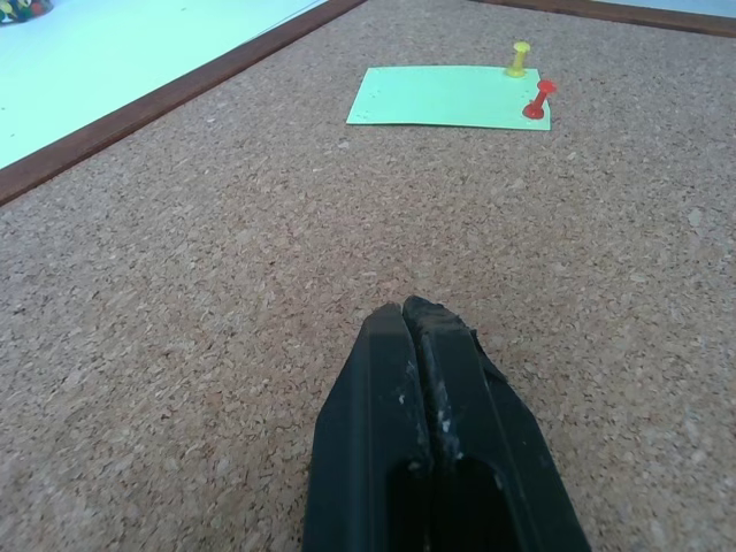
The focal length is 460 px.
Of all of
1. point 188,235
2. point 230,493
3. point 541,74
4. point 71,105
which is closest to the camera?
point 230,493

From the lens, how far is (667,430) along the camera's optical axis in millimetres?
89

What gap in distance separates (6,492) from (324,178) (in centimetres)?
11.2

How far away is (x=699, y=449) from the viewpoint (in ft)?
0.285

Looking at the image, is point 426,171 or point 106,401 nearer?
point 106,401

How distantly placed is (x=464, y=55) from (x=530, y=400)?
0.171 metres

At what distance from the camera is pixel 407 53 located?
211mm

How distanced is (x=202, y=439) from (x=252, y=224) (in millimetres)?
65

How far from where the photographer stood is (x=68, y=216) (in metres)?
0.142

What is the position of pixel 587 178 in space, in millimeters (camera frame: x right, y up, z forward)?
(69, 32, 142)

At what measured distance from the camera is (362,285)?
0.118m

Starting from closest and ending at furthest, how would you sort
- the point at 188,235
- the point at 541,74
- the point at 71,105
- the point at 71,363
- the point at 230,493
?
the point at 230,493 < the point at 71,363 < the point at 188,235 < the point at 541,74 < the point at 71,105

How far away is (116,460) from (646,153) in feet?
0.574

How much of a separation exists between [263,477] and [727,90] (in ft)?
0.706

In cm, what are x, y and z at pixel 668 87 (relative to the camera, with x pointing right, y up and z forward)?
(12.0, 7.8, 17.8)

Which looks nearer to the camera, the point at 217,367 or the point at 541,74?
the point at 217,367

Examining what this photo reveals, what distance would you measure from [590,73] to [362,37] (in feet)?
0.359

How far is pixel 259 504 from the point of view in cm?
8.4

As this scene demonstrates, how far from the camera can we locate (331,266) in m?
0.122

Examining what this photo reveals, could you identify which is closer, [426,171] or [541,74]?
[426,171]

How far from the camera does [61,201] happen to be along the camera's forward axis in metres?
0.147

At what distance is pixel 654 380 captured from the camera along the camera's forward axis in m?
0.097

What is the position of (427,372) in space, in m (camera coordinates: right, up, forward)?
(0.009, -0.014, 0.071)
